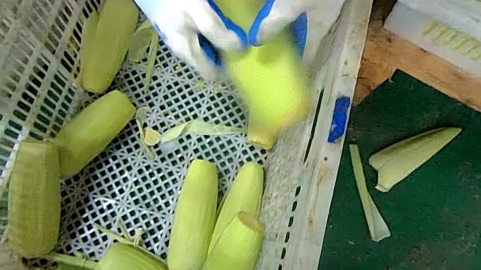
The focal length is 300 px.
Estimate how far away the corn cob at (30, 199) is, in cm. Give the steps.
Endpoints: (36, 140), (32, 257)
Real span ≈ 18.1 cm
Apparent span = √((36 − 32)² + (257 − 140)²) = 117 px
Depth = focal length × real span ÷ apparent span = 300 × 18.1 ÷ 117 = 46.4 cm
